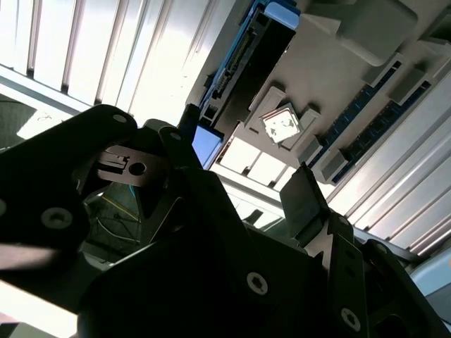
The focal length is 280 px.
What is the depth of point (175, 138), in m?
0.110
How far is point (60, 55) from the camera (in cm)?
30.3
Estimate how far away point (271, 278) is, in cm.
6.8
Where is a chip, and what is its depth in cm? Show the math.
Position in the image: (281, 126)
Edges: (265, 132), (296, 117)
Size in pixels = √((296 - 265)² + (132 - 117)²) = 34 px
Actual size ≈ 3.7 cm
Distance from the camera = focal length · actual size / size in pixels = 280 · 3.7 / 34 = 30.5 cm
